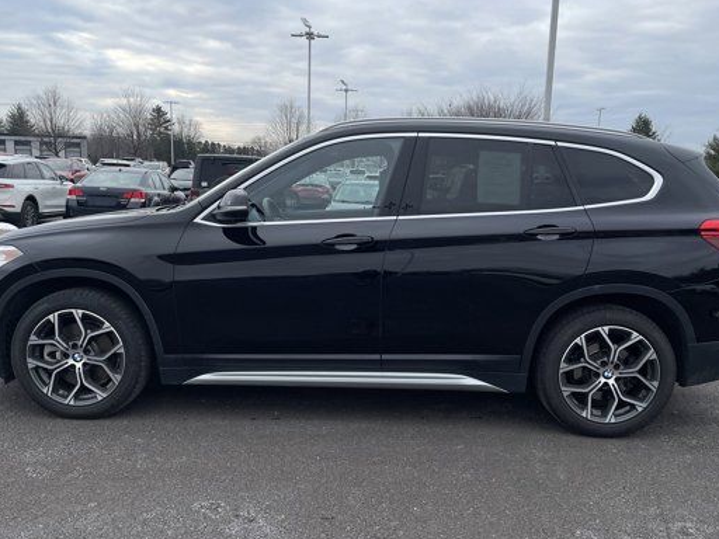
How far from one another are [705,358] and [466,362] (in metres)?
1.41

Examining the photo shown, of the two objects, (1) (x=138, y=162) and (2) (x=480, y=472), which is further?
(1) (x=138, y=162)

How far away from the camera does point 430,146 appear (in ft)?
13.9

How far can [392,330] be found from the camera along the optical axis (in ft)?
13.7

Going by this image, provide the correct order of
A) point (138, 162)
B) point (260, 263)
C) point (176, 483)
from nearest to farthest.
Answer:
point (176, 483) < point (260, 263) < point (138, 162)

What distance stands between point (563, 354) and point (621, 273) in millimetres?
578

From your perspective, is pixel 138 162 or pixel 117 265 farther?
pixel 138 162

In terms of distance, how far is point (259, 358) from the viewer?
423 centimetres

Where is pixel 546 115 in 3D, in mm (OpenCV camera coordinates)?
(4311, -3533, 16209)

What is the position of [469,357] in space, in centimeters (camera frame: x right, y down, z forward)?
(66, 53, 419)

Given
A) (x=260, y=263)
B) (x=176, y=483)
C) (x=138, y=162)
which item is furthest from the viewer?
(x=138, y=162)

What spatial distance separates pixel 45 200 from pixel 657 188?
1394 centimetres

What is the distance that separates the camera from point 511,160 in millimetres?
4210

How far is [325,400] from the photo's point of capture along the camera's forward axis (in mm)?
4762

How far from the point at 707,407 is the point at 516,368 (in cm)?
167

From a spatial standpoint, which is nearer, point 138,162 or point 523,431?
point 523,431

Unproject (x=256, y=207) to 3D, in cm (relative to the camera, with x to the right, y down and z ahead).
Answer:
(-62, -38, 424)

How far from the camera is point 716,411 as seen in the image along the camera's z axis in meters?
4.78

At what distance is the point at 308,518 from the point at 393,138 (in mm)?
2257

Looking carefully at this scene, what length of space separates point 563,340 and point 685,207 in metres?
1.05

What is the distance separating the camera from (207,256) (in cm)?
418

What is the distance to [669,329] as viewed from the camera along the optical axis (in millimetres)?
4230

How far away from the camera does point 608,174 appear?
4206mm
